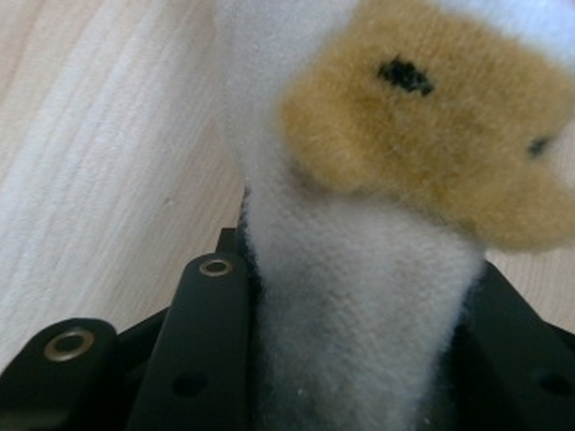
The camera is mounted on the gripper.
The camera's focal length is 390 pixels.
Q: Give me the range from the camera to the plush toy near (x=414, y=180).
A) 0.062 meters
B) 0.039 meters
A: A
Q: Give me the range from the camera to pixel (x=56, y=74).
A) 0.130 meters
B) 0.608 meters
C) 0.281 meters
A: A
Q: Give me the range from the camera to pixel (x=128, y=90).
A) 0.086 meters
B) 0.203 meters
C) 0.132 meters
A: C
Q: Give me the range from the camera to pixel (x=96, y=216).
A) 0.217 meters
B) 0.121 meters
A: B
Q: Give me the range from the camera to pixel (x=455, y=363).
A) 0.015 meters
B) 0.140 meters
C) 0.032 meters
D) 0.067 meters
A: D
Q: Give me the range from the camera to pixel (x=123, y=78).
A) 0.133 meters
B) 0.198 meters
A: A
